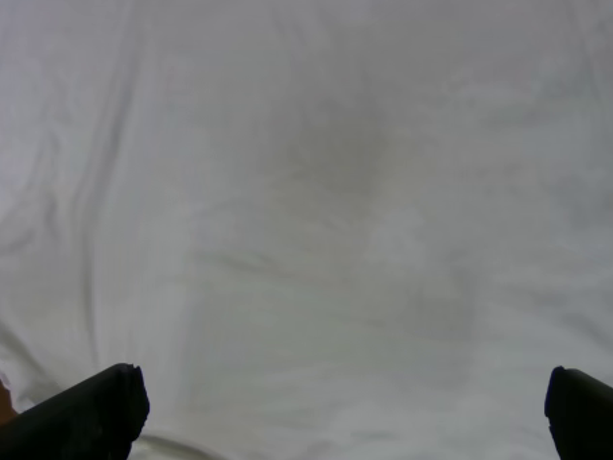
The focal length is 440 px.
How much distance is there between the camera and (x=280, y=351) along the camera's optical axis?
28.1 cm

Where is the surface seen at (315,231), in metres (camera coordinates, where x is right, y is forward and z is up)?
(0.006, 0.236, -0.001)

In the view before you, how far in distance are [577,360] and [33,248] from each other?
435 millimetres

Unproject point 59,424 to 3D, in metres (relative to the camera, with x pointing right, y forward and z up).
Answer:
(-0.039, 0.072, -0.031)

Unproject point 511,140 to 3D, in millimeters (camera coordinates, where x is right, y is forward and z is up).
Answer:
(82, 168, 36)

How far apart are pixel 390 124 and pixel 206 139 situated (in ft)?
0.372

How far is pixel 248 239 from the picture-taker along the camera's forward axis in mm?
265

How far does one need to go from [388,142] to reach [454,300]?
8.1 cm

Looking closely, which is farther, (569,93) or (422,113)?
(422,113)

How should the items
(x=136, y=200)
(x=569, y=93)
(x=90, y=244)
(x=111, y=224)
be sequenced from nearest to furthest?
(x=569, y=93) → (x=136, y=200) → (x=111, y=224) → (x=90, y=244)

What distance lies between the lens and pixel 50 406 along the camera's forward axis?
0.074 meters

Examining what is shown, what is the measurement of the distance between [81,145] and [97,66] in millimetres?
62

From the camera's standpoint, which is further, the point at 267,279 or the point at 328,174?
the point at 267,279

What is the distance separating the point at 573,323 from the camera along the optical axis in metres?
0.177

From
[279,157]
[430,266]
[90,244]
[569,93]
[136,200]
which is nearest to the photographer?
[569,93]

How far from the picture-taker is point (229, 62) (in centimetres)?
23.0

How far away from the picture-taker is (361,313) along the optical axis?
23.7 centimetres

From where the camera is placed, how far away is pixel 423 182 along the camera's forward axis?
0.635 feet

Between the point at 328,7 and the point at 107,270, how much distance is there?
0.270 metres

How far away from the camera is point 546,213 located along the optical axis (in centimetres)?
16.9

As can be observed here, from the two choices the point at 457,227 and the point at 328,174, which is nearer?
the point at 457,227

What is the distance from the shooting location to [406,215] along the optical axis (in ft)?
0.667

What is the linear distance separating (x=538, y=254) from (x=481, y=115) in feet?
0.206
